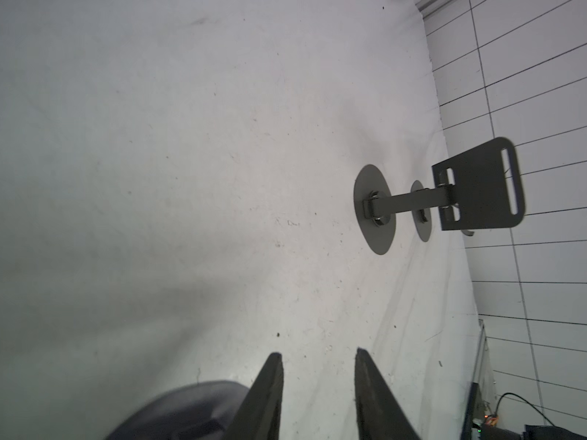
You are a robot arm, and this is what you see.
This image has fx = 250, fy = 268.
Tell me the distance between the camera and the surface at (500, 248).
536 mm

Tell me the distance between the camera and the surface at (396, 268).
268 mm

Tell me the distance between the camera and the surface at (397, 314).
254 mm

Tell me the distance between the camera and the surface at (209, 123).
131 mm

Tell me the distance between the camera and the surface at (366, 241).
227 mm

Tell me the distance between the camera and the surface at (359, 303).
206 mm

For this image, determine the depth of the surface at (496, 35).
493 mm

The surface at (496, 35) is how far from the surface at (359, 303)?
634 mm

